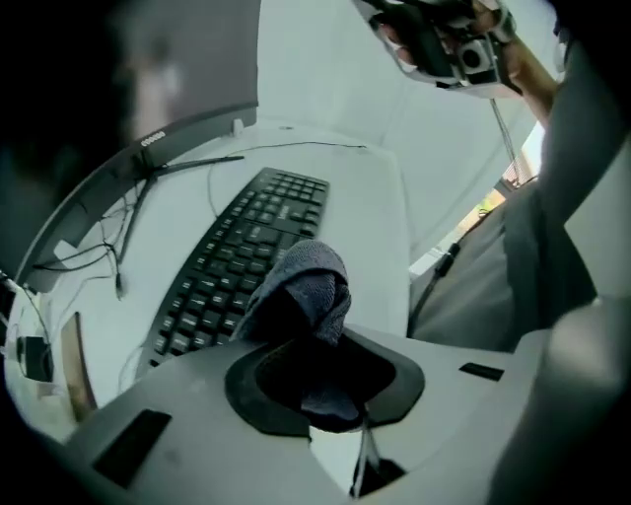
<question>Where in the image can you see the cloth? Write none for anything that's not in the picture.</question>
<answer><308, 289></answer>
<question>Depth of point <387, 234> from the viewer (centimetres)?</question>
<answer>23.3</answer>
